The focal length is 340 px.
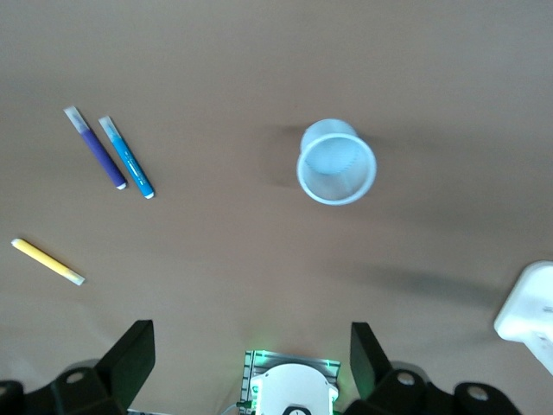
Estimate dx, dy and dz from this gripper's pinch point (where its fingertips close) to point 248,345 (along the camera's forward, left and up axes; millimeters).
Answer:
(511, 50, -217)

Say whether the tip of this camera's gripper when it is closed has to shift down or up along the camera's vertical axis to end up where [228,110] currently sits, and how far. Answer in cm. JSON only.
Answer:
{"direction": "up", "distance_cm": 19.6}

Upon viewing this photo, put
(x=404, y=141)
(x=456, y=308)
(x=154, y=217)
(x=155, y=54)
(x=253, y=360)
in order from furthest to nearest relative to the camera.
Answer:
1. (x=253, y=360)
2. (x=456, y=308)
3. (x=154, y=217)
4. (x=404, y=141)
5. (x=155, y=54)

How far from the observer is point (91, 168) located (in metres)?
0.516

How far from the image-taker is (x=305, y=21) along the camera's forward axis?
40.8cm

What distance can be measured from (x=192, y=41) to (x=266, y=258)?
0.347m

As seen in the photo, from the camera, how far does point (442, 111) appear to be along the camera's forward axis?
1.465ft

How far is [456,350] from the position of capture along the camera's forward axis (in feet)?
2.125

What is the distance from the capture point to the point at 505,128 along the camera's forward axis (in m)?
0.452

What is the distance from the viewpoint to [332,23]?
408 mm

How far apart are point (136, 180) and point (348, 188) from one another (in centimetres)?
31.8

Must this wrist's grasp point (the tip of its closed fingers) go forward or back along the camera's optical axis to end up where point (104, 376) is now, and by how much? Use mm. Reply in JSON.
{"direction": "back", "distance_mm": 51}

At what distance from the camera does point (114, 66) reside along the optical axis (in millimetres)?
445

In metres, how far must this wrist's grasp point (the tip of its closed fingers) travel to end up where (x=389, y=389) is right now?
0.078

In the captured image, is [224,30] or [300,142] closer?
[224,30]

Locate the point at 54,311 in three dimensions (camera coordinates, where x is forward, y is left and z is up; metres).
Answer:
(0.665, 0.449, -0.206)

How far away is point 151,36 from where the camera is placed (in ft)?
1.398

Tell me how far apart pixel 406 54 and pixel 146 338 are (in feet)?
1.416

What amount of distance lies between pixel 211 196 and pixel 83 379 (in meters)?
0.430

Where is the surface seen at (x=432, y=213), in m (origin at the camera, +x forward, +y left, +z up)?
(0.517, -0.239, -0.007)

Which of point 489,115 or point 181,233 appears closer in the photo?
point 489,115

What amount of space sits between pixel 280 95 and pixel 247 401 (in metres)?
0.612

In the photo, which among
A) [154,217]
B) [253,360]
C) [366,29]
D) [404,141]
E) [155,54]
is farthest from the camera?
[253,360]

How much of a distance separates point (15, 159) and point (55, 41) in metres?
0.202

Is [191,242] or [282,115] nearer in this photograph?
[282,115]

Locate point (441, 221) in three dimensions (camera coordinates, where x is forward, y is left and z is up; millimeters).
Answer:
(522, -256, -20)

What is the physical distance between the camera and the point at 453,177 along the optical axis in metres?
0.488
